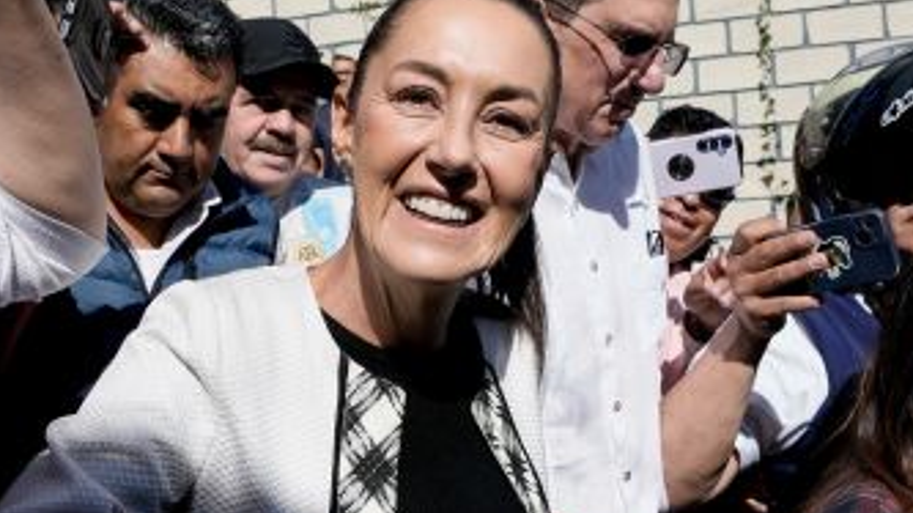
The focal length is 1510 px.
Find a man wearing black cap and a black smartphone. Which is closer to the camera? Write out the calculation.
Man wearing black cap: at (275, 108), depth ≈ 225.0 cm
Black smartphone: at (89, 28), depth ≈ 131.8 cm
Comparison: 131.8 < 225.0
Closer to the camera: black smartphone
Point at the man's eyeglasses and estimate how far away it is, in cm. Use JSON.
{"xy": [629, 42], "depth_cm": 158.0}
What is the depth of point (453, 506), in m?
1.14
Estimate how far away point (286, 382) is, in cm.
110.6
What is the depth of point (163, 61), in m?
1.73
